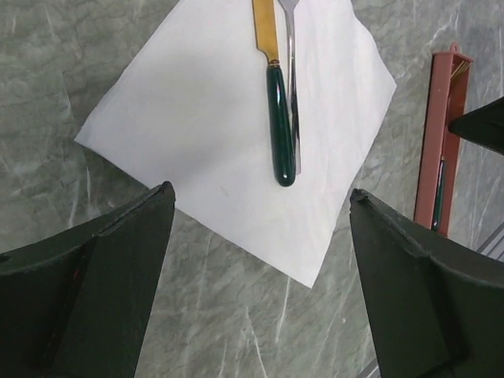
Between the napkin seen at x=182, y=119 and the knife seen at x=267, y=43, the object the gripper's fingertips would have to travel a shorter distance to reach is the napkin.
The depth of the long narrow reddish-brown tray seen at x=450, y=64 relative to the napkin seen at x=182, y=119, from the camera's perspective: farther.
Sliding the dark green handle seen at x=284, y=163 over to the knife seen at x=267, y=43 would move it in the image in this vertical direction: up.
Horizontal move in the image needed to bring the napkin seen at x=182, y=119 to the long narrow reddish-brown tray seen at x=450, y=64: right.
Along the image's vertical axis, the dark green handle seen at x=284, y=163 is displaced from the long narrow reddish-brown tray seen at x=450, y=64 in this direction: down.
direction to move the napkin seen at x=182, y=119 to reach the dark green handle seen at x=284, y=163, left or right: right
